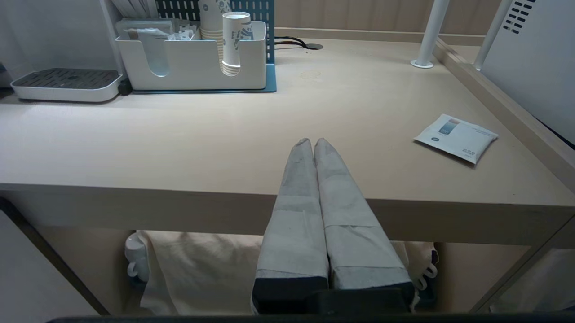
The spot at pixel [72, 114] from the spot at pixel [111, 90], distance?
1: 8 cm
2: 4 cm
=> 1
The spot at pixel [474, 108] from the spot at pixel [206, 22], distance?
1: 57 cm
2: 30 cm
=> 1
The spot at pixel [70, 118] from the spot at pixel [450, 230], distance?
1: 30 cm
2: 14 cm
3: 67 cm
4: 146 cm
=> 3
